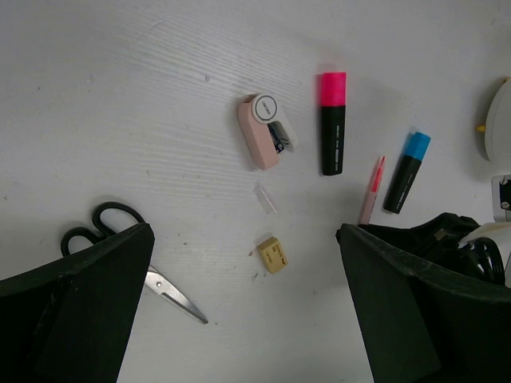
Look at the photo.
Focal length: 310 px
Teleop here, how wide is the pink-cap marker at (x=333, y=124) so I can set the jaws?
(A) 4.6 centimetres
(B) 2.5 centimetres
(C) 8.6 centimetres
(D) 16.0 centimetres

B

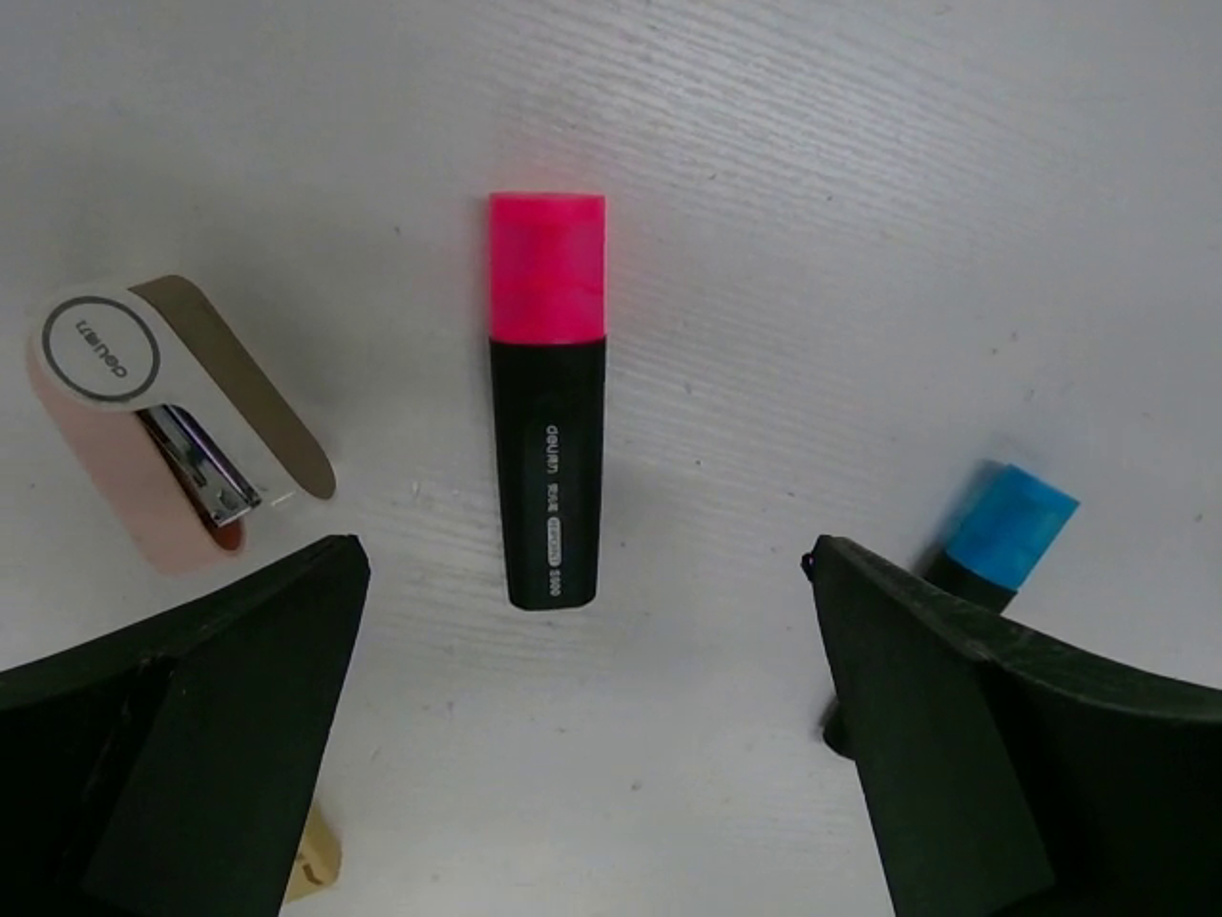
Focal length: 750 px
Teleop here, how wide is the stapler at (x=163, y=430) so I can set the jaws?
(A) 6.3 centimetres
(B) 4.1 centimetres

B

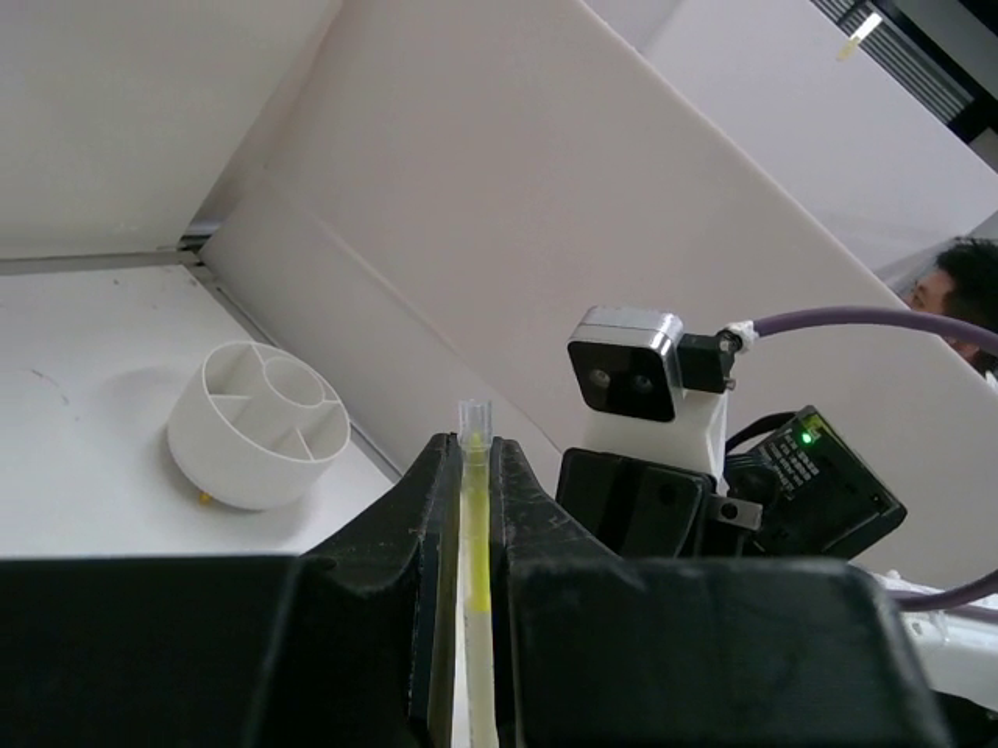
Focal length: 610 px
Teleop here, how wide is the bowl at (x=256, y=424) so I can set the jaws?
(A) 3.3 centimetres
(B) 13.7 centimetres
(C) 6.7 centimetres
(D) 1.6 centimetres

B

